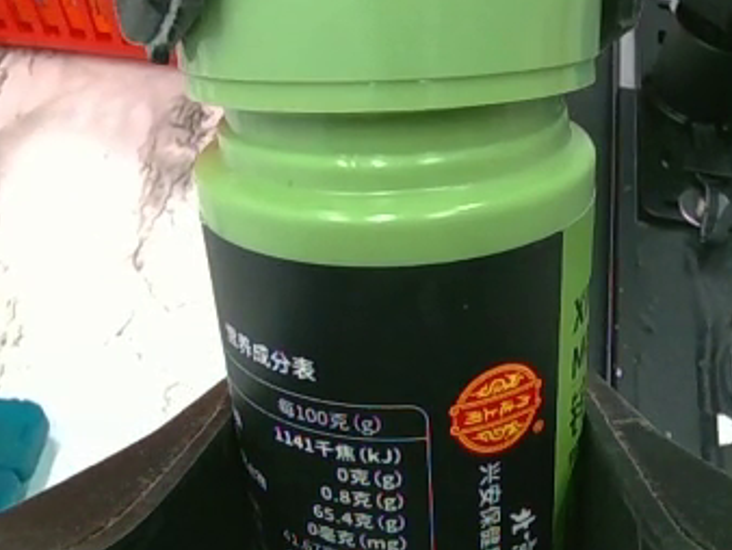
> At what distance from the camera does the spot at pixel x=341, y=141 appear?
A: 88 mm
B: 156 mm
A
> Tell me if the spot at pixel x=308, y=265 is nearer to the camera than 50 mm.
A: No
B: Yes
A
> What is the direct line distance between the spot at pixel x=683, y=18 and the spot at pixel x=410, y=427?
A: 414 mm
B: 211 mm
A
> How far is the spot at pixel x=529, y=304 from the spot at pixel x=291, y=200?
29 mm.
